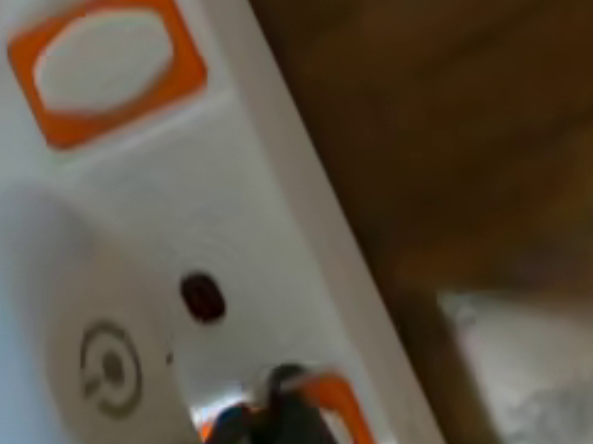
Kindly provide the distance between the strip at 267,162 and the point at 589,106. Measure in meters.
0.041 metres
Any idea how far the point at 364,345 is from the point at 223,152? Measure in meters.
0.031 metres
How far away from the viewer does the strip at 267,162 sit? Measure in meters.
0.097 metres
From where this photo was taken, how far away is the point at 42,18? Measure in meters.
0.094 metres
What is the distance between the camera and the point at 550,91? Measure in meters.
0.102 metres
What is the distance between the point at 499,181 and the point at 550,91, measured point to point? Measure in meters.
0.013 metres
